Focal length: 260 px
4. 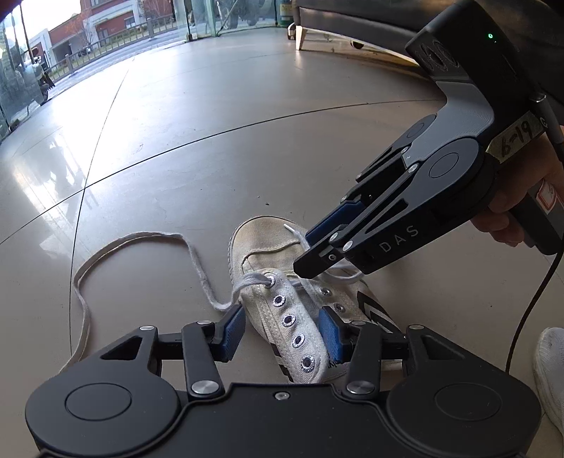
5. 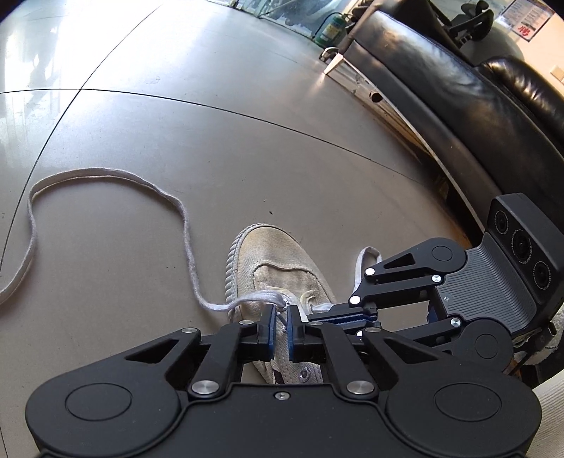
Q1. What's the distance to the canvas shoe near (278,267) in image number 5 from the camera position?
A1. Approximately 21.2 cm.

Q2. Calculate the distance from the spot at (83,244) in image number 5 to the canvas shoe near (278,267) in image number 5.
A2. Approximately 16.2 cm.

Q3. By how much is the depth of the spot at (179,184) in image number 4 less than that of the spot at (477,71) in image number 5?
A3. 9.0 cm.

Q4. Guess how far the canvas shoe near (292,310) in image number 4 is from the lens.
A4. Approximately 16.4 cm.

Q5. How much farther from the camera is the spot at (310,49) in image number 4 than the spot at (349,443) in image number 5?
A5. 82.3 cm.

